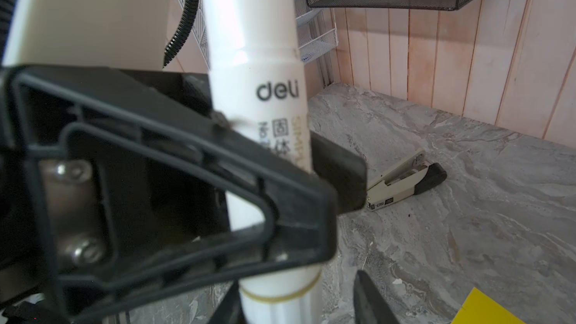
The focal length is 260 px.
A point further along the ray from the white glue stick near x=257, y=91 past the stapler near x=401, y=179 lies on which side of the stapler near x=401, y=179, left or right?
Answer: right
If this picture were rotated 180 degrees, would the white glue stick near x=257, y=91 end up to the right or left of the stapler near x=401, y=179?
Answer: right
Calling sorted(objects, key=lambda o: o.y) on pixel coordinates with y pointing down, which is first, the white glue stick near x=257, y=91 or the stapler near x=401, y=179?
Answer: the white glue stick
